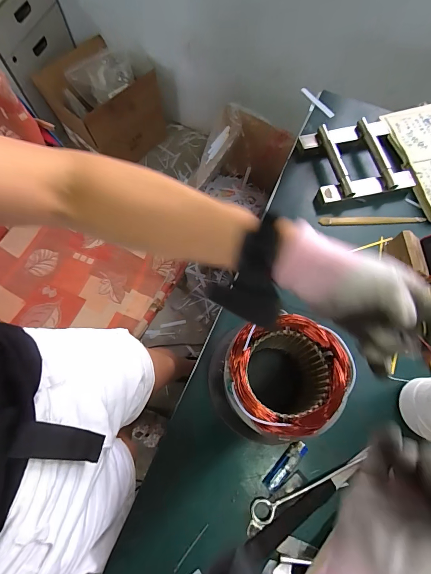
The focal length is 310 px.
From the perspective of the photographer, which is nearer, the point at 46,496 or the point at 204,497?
the point at 46,496

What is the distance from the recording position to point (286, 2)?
1.097 metres

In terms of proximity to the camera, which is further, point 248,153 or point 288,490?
point 248,153

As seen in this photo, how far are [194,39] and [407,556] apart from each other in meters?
1.669

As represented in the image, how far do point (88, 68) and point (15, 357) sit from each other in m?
1.257

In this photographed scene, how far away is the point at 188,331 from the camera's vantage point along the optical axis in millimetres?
1255

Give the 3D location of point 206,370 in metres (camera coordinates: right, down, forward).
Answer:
(-0.016, 0.145, 0.534)

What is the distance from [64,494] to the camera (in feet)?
1.137

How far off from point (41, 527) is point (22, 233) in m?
0.723

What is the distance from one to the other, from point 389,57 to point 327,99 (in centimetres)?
60.7

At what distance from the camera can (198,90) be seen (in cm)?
146.2

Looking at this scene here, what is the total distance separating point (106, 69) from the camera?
4.271 ft

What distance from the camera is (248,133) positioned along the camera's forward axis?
1.143m

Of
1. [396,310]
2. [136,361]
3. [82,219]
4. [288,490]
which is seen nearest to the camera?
[396,310]

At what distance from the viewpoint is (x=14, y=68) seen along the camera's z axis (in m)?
1.167

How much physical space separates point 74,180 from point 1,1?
4.385 feet

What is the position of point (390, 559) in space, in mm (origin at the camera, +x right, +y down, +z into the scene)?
(97, 150, 171)

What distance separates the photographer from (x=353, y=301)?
0.238 meters

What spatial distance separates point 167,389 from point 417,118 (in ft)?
3.725

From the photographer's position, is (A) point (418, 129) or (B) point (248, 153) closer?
(A) point (418, 129)

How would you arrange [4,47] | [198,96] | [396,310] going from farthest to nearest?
[198,96]
[4,47]
[396,310]

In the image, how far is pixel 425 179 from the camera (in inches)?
25.11

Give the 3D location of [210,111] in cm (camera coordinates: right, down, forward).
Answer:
(-2.6, -84.2, 149.1)
